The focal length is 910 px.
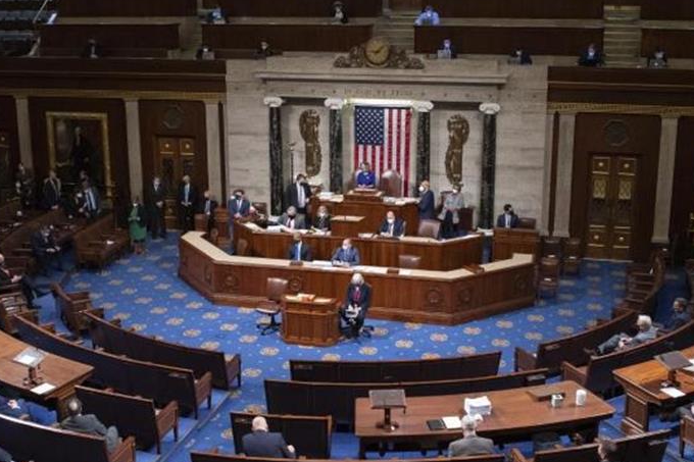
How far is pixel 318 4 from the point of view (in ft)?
65.9

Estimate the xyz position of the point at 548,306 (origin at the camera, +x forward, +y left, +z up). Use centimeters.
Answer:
(1448, -322, -121)

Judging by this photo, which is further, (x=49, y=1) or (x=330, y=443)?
(x=49, y=1)

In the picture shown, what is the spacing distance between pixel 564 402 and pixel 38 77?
1469cm

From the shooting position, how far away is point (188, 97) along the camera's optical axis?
18894 millimetres

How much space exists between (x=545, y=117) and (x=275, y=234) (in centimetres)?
561

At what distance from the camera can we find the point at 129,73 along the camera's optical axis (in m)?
19.1

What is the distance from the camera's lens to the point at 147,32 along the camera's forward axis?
2025 centimetres

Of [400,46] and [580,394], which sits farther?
[400,46]

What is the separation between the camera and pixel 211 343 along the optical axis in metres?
12.9

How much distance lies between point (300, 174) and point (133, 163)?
152 inches

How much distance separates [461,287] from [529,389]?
4.48m

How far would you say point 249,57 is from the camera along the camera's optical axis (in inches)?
735

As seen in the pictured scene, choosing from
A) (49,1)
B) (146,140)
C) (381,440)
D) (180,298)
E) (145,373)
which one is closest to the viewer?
(381,440)

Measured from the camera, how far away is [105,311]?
14208 mm

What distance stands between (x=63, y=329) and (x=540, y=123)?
9284 millimetres

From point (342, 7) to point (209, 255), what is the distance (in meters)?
7.45

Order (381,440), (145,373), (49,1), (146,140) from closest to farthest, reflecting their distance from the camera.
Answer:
(381,440), (145,373), (146,140), (49,1)

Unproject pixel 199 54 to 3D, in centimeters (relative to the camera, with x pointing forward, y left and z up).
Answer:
(1906, 309, 370)

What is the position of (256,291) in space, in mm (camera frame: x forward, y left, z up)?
(14389, 1427, -951)

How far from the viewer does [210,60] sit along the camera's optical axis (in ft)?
60.8

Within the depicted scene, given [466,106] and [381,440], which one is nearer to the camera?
[381,440]

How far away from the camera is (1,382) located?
382 inches
